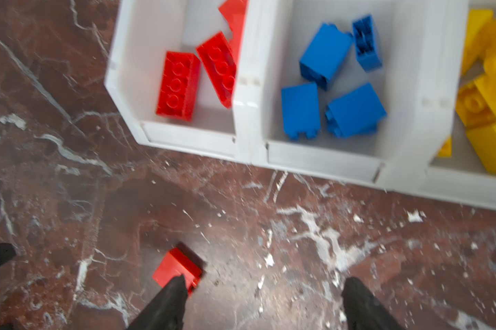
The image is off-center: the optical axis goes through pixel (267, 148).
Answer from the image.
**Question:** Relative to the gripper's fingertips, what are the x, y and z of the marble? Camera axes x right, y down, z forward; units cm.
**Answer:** 19.6, 5.2, 10.7

